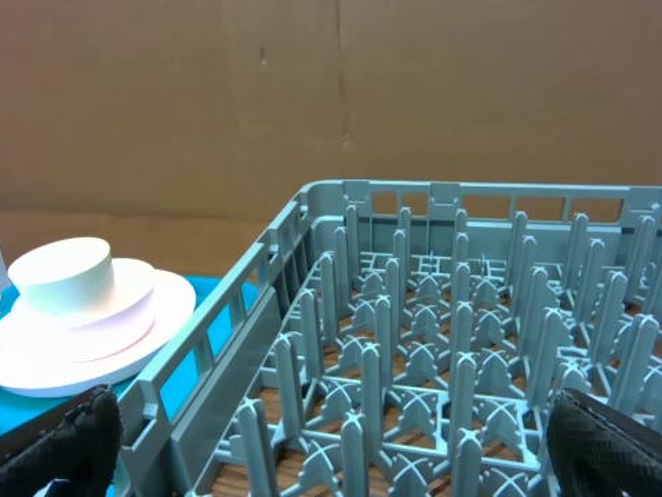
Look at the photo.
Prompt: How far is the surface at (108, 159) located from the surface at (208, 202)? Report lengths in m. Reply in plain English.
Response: The Euclidean distance from the surface at (108, 159) to the surface at (208, 202) measures 0.181 meters.

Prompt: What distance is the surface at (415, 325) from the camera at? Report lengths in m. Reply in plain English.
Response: The range from the camera to the surface at (415, 325) is 0.354 meters.

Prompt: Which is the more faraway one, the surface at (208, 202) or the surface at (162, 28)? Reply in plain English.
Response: Comparing how far the surface at (208, 202) and the surface at (162, 28) are from the camera, the farther is the surface at (208, 202).

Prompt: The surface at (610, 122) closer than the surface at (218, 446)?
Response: No.

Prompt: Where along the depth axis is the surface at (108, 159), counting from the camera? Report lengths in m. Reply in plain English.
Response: Looking through the camera, the surface at (108, 159) is about 0.714 meters away.

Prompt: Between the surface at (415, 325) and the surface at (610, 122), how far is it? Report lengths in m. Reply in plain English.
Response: In the real scene, the surface at (610, 122) and the surface at (415, 325) are separated by 0.364 meters, point to point.

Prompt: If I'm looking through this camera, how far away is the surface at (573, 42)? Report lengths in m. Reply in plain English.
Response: From the viewpoint of this photo, the surface at (573, 42) is 0.486 meters away.

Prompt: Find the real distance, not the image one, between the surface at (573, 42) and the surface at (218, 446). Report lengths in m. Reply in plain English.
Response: The actual distance between the surface at (573, 42) and the surface at (218, 446) is close to 0.527 meters.

